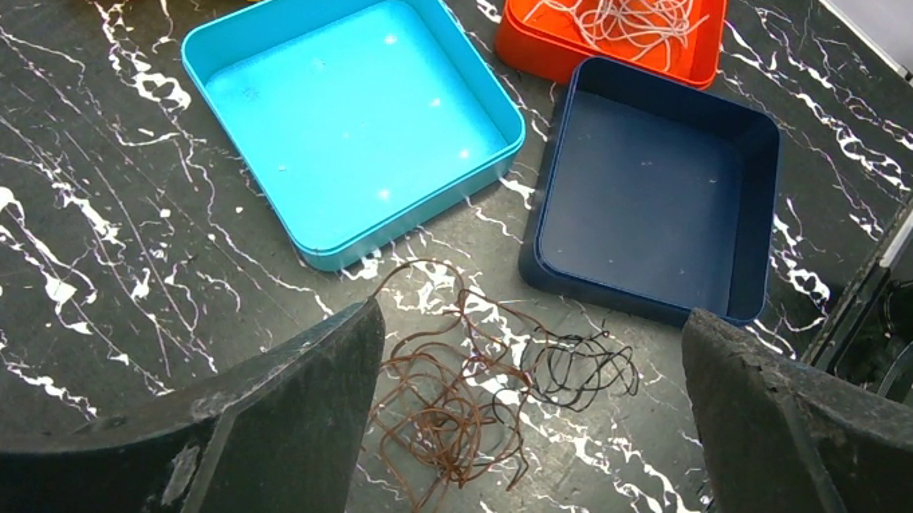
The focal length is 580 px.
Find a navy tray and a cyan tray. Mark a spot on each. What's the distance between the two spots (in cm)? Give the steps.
Navy tray: pixel (649, 197), depth ~ 50.1 cm
Cyan tray: pixel (354, 103), depth ~ 46.1 cm
Difference in the image plane ~ 25.3 cm
Depth difference = 50.1 - 46.1 = 4.0 cm
Straight-line distance = sqrt(difference in the image plane**2 + depth difference**2) = sqrt(25.3**2 + 4.0**2) = 25.6 cm
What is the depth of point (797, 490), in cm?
8.3
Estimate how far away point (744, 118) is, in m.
0.494
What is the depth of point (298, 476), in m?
0.098
